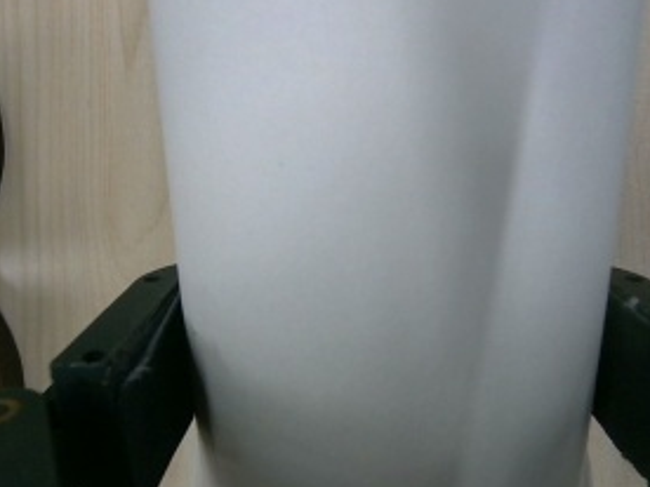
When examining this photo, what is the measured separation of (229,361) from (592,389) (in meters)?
0.06

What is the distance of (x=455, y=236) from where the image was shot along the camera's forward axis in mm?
62

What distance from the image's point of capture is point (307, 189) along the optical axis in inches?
2.45

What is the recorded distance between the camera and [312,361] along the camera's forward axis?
68mm

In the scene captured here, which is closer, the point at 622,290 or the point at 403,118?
the point at 403,118

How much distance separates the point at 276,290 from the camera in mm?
67

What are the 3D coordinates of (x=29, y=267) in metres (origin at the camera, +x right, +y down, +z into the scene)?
(-0.117, 0.009, 0.207)

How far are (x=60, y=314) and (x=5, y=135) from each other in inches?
2.98

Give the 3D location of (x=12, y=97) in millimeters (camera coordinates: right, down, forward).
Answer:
(-125, -59, 210)

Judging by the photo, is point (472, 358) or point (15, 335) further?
point (15, 335)

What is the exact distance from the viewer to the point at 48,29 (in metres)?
0.21

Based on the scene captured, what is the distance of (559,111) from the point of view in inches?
2.38

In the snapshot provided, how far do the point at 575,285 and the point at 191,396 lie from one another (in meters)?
0.06

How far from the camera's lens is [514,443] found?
0.07 meters

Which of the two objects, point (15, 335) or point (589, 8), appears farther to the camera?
point (15, 335)

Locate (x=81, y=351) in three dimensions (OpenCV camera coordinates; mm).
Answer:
(-33, 15, 70)

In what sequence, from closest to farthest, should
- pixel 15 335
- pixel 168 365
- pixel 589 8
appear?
pixel 589 8
pixel 168 365
pixel 15 335

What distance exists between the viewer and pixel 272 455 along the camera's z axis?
0.244 feet

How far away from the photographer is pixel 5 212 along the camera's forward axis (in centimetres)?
21.0

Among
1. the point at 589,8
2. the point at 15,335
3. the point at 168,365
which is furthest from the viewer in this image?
the point at 15,335

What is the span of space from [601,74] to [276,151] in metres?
0.04

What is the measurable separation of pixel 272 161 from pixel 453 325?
3.1 cm

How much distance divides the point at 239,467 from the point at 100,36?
0.18 m
